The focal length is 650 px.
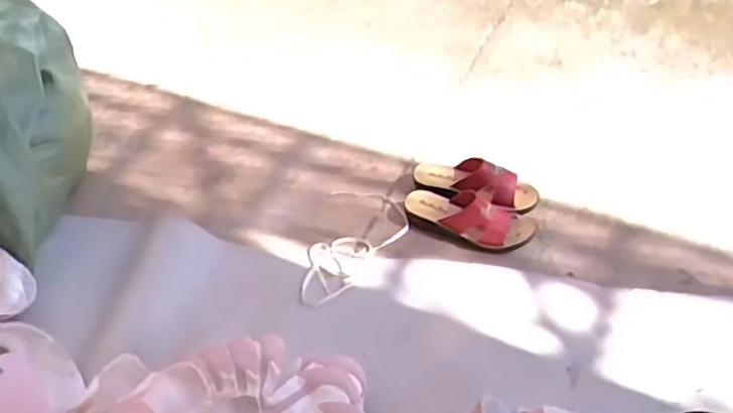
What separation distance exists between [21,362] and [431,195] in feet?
2.359

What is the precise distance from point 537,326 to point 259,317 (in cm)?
45.3

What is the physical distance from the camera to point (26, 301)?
1042 mm

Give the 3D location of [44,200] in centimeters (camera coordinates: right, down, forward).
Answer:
(-55.6, -1.0, 112.1)

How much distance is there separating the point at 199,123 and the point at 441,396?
82.8 centimetres

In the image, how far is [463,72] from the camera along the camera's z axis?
160.3 cm

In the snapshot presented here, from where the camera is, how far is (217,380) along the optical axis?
836 mm

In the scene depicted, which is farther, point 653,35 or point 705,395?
point 653,35

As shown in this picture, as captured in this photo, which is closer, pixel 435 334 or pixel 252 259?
pixel 435 334

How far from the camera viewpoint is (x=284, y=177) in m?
1.312

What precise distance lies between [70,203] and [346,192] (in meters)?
0.540

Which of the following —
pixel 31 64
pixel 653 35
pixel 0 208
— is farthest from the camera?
pixel 653 35

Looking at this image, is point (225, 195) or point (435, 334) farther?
point (225, 195)

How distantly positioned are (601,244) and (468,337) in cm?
34.0

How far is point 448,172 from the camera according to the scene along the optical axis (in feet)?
4.090

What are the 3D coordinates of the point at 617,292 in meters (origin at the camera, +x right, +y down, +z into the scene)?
(0.411, 0.141, 1.061)

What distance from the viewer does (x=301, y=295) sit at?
1096mm

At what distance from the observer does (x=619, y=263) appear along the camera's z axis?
1.137m

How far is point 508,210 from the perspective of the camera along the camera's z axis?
1145 mm

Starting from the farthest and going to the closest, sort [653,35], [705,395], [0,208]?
[653,35]
[0,208]
[705,395]

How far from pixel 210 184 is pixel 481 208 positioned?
1.798 ft

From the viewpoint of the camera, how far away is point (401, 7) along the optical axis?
5.770ft

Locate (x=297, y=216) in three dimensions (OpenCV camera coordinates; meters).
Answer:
(-0.132, 0.018, 1.241)
